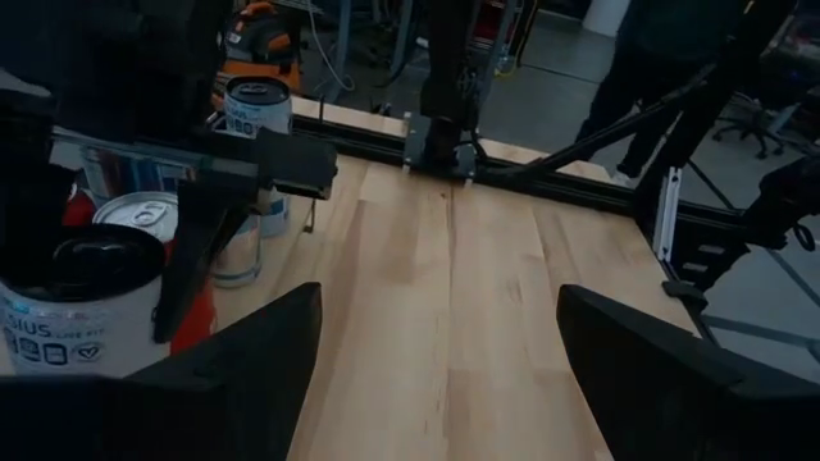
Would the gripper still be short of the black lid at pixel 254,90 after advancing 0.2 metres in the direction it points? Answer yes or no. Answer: Yes
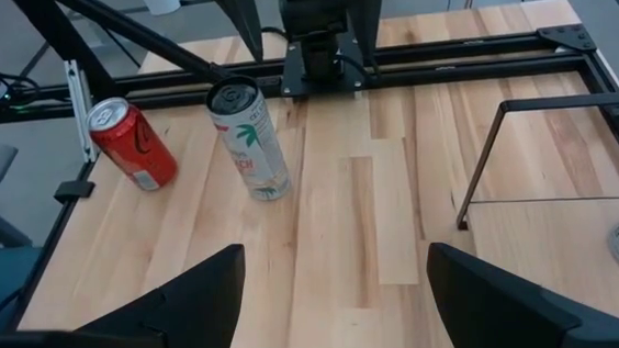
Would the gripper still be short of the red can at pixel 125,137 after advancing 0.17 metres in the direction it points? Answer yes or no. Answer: Yes
